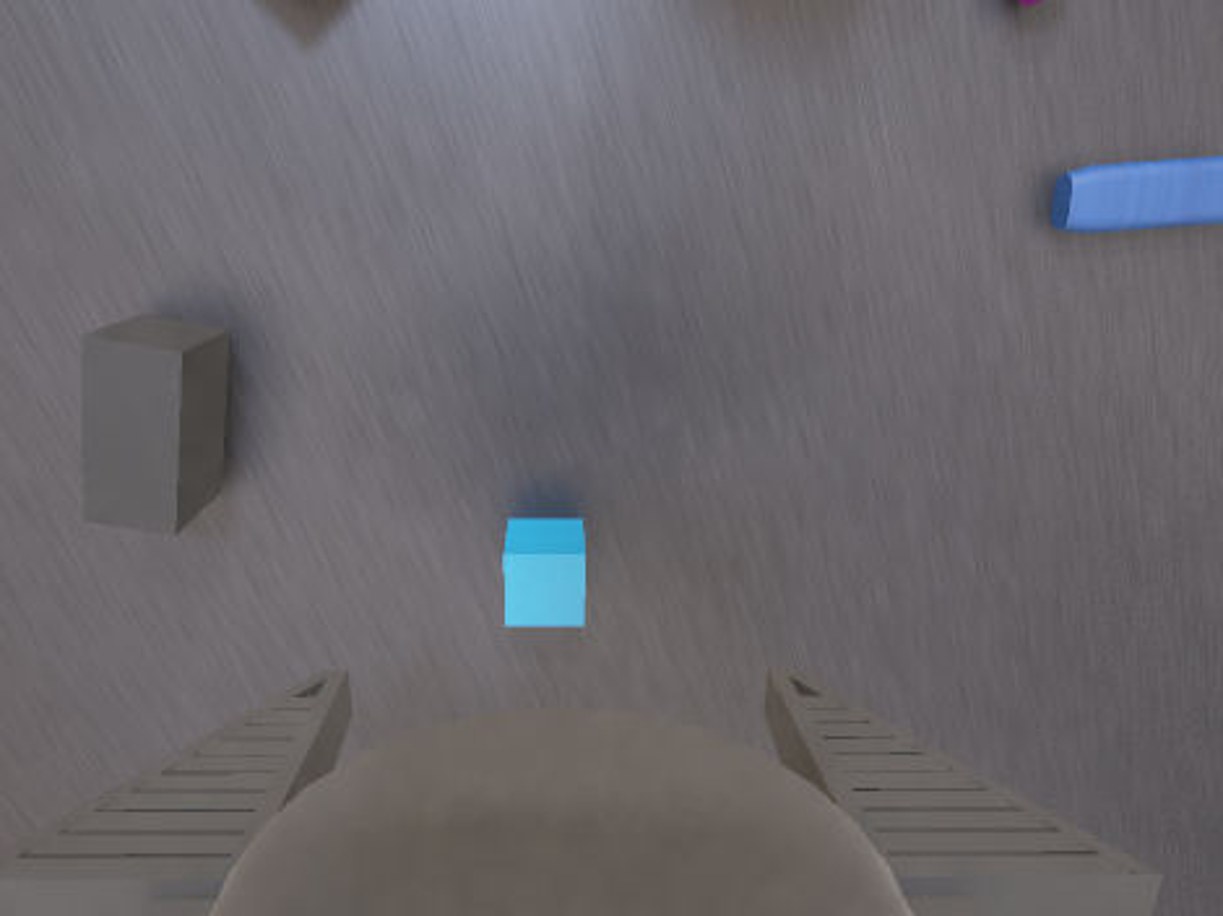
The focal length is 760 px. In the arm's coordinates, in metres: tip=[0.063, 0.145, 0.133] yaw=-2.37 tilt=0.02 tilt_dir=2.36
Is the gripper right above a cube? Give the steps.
Cube: pixel (545, 571)
Where the gripper would land: (557, 566)
Offset right in the picture ≈ -0.003 m
Offset up in the picture ≈ -0.001 m
Picture right, in the arm's axes = (cos(yaw), sin(yaw)) = (cos(-2.37), sin(-2.37)) = (-0.717, -0.697)
Picture up, in the arm's axes = (-sin(yaw), cos(yaw)) = (0.697, -0.717)
Move = offset right * picture right + offset up * picture up = -0.003 * (-0.717, -0.697) + (-0.001) * (0.697, -0.717) = (0.001, 0.003) m
New position = tip + move = (0.063, 0.145) + (0.001, 0.003) = (0.064, 0.148) m
Distance to move = sqrt(0.001^2 + 0.003^2) = 0.003 m
Lined up (within 0.02 m)? 0.003 < 0.02, so yes
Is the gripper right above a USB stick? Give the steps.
USB stick: pixel (1141, 196)
Where the gripper would land: (557, 566)
Offset right in the picture ≈ 0.135 m
Offset up in the picture ≈ 0.088 m
Picture right, in the arm's axes = (cos(yaw), sin(yaw)) = (cos(-2.37), sin(-2.37)) = (-0.717, -0.697)
Picture up, in the arm's axes = (-sin(yaw), cos(yaw)) = (0.697, -0.717)
Move = offset right * picture right + offset up * picture up = 0.135 * (-0.717, -0.697) + 0.088 * (0.697, -0.717) = (-0.035, -0.157) m
New position = tip + move = (0.063, 0.145) + (-0.035, -0.157) = (0.028, -0.012) m
Distance to move = sqrt((-0.035)^2 + (-0.157)^2) = 0.161 m
Lined up (within 0.02 m)? 0.161 >= 0.02, so no
